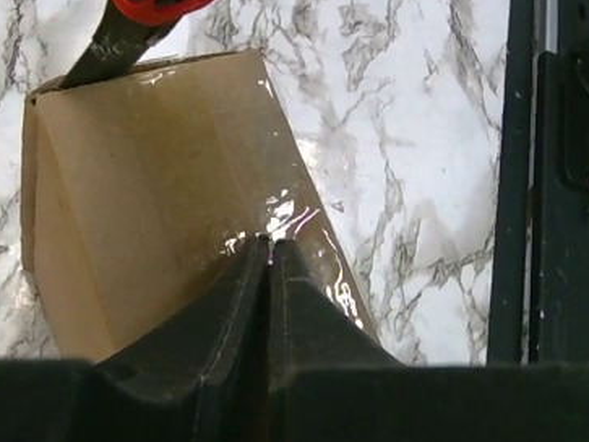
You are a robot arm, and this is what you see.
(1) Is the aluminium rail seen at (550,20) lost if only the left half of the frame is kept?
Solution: yes
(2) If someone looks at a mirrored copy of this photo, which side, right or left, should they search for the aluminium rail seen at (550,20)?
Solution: left
